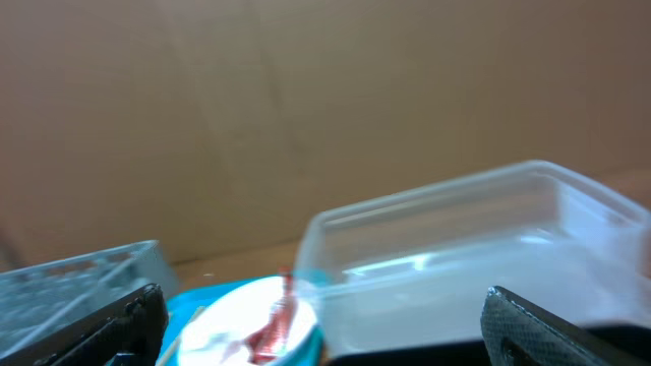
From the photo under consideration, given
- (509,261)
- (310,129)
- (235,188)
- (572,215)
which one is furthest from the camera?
(235,188)

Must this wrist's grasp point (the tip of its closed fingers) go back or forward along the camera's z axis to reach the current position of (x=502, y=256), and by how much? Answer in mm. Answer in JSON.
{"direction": "forward", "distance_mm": 180}

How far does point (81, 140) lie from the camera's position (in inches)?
27.11

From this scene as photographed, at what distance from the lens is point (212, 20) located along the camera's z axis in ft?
1.856

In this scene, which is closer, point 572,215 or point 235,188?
point 572,215

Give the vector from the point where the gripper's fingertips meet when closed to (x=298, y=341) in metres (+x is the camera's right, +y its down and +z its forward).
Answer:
(-0.027, 0.144, 0.273)

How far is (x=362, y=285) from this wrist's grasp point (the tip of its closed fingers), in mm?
214

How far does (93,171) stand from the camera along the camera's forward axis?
711 millimetres

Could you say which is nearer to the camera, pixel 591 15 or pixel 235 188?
pixel 591 15

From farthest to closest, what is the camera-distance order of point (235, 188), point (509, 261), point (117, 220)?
point (117, 220) → point (235, 188) → point (509, 261)

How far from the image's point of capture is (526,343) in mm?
75

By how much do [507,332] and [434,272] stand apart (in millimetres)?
215

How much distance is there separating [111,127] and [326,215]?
0.501 meters

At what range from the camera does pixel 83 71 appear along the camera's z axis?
0.634 metres

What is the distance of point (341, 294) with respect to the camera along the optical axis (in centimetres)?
30.2

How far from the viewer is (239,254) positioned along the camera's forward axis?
706mm

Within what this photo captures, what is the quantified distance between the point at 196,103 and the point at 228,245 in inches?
11.98

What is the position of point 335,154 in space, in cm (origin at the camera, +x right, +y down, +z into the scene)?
(2.3, -5.1, 61.3)

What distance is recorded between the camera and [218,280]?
623 mm

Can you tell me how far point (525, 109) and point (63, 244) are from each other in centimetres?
104.1

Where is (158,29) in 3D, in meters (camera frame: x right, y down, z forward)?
(-0.294, -0.271, 0.585)

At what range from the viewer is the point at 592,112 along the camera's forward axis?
524mm

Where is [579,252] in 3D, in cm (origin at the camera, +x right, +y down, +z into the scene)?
(21.1, 5.8, 26.8)

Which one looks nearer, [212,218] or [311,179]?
[311,179]

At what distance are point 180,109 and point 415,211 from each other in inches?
18.53

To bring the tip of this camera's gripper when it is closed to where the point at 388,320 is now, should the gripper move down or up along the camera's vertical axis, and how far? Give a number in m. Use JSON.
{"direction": "down", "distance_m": 0.097}

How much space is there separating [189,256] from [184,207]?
0.395 feet
